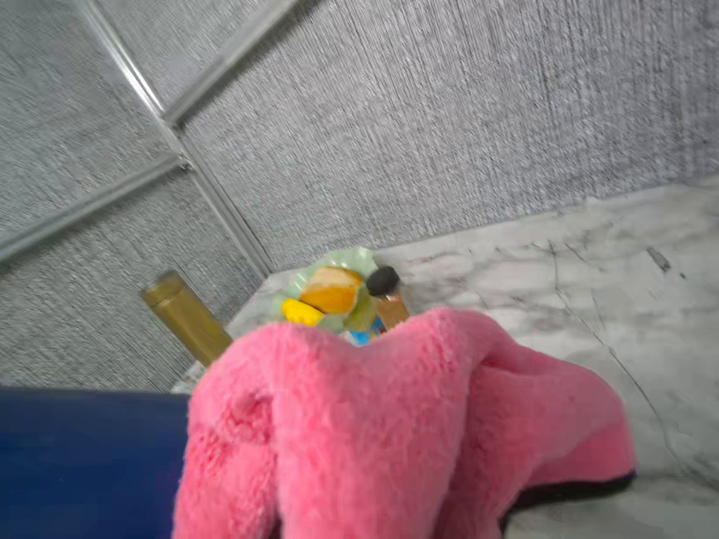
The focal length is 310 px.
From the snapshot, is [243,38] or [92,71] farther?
[92,71]

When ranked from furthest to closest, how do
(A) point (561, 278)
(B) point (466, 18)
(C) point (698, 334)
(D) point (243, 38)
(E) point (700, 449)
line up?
1. (D) point (243, 38)
2. (B) point (466, 18)
3. (A) point (561, 278)
4. (C) point (698, 334)
5. (E) point (700, 449)

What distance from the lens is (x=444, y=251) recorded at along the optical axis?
571 millimetres

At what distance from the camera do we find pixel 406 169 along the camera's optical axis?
59.8 cm

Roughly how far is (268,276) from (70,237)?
46.7cm

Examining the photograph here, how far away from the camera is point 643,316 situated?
0.31 meters

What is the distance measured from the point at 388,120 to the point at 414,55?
0.10 meters

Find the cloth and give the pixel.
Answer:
(395, 421)

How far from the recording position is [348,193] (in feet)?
2.26

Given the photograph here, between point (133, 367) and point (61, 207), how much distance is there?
0.33m

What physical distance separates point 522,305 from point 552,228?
152 millimetres

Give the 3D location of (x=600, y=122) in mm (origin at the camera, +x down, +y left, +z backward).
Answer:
(-191, -334, -432)

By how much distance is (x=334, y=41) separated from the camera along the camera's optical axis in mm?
519

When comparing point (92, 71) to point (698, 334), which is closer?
point (698, 334)

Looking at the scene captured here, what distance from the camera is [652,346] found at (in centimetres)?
28.6

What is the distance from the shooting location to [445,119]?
1.697 feet

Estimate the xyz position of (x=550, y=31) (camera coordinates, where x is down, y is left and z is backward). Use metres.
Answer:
(-0.291, -0.250, -0.402)

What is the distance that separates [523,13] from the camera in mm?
403
